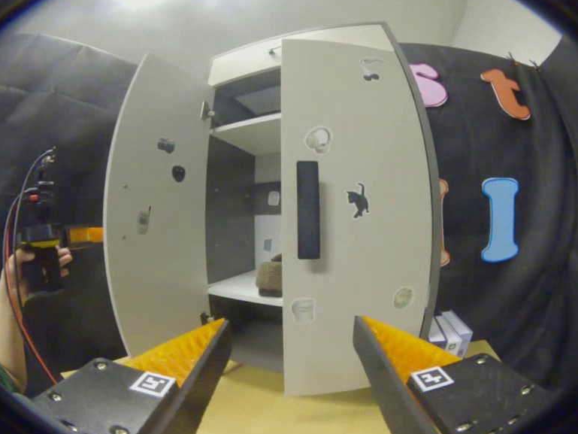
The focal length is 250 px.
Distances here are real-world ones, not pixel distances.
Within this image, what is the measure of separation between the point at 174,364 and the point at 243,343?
54.8cm

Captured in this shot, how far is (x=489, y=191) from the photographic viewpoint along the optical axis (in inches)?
23.33

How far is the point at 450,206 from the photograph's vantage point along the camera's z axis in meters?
0.65

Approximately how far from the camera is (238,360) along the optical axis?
1.445ft

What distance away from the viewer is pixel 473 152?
2.006 ft

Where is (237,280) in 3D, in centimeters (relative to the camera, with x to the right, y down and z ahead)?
(-14.6, 20.2, 64.4)

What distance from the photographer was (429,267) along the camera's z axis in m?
0.35

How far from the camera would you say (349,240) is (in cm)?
34.6

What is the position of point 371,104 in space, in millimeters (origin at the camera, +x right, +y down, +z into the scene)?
(141, -219, 352)

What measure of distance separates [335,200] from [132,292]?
387 mm

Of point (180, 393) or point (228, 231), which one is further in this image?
point (228, 231)

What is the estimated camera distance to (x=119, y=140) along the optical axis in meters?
0.33

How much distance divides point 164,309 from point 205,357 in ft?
1.33

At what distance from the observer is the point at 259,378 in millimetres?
460

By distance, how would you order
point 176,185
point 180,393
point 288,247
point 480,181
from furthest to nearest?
point 480,181
point 176,185
point 288,247
point 180,393

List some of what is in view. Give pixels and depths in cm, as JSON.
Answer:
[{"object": "brown shoe", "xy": [270, 275], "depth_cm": 52.3}, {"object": "shoe cabinet", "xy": [249, 134], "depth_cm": 62.3}]

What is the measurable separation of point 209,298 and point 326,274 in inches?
13.90

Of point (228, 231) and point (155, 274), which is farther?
point (228, 231)
